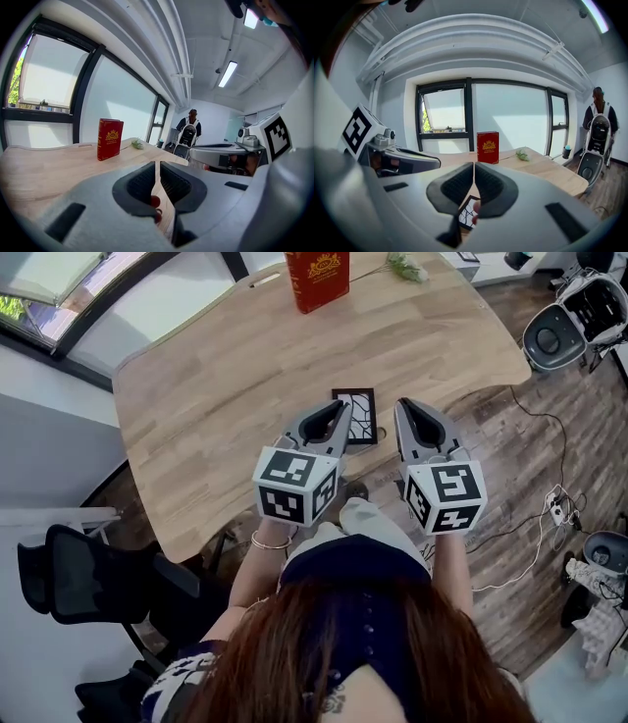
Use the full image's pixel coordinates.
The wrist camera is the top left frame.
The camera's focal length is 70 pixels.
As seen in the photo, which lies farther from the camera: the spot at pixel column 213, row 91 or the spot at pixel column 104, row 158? The spot at pixel column 213, row 91.
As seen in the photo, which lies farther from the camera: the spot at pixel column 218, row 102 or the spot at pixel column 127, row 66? The spot at pixel column 218, row 102.
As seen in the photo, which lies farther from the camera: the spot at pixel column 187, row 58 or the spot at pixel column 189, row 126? The spot at pixel column 189, row 126.
